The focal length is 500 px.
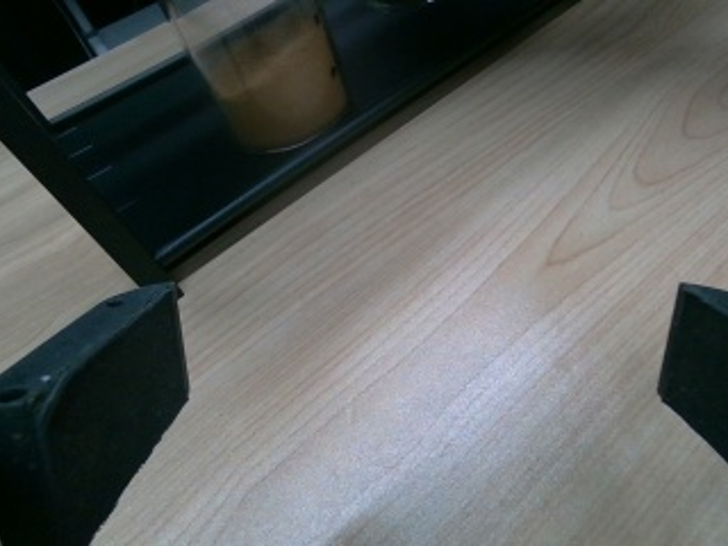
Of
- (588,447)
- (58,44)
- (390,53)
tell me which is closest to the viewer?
(588,447)

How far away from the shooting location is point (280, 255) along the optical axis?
252 millimetres

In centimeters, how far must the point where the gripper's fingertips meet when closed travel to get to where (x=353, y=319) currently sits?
9.9

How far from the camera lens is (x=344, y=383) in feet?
0.628

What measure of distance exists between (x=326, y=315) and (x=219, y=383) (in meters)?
0.053

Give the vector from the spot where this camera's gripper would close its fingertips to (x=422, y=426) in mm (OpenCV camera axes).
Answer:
(9, 46, 58)

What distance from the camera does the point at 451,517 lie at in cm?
14.8

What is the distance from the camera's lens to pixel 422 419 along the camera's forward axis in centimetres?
17.3

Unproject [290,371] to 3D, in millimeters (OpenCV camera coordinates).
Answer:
(-30, 40, 201)

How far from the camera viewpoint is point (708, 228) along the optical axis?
189 mm

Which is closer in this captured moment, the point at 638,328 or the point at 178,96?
the point at 638,328

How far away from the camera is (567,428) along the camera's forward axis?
15.6 cm

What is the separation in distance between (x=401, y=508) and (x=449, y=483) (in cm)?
1.7

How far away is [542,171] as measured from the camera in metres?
0.238

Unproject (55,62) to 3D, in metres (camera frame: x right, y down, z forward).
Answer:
(-1.128, -0.771, 1.811)

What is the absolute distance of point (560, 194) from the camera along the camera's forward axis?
0.733 ft

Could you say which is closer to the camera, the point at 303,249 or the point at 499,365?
the point at 499,365

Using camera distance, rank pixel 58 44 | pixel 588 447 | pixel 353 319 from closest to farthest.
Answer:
pixel 588 447 → pixel 353 319 → pixel 58 44

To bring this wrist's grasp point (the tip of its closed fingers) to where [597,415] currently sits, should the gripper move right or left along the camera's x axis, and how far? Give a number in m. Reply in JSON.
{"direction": "right", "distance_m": 0.063}

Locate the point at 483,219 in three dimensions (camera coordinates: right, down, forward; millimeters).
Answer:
(55, -25, 227)

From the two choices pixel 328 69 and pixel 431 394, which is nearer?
pixel 431 394

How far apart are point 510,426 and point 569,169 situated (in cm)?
13.2

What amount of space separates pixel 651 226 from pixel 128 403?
199 millimetres

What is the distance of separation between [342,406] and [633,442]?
97 mm

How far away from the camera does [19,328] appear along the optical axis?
0.819ft

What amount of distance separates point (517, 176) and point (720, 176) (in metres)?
0.084

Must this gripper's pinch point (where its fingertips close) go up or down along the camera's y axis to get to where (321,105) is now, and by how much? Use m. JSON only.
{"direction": "up", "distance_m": 0.104}
